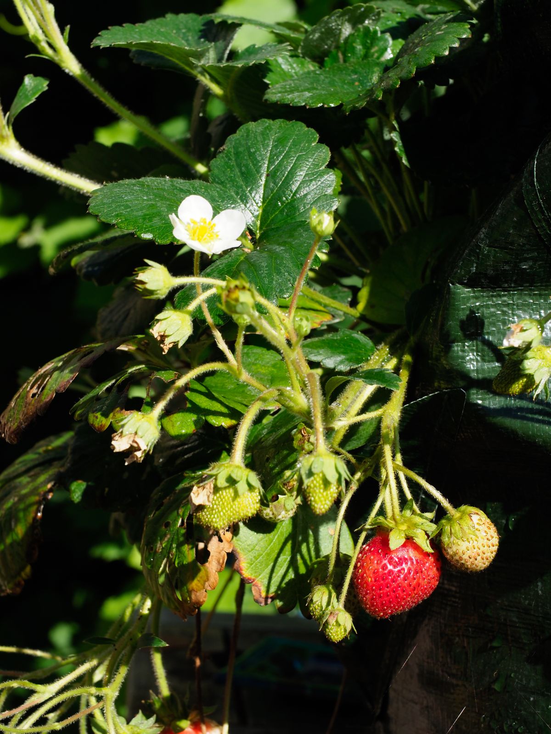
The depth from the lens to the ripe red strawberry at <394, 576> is 324 millimeters.
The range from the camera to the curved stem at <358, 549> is 333 millimeters.
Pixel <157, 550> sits 371 millimeters from the camera.
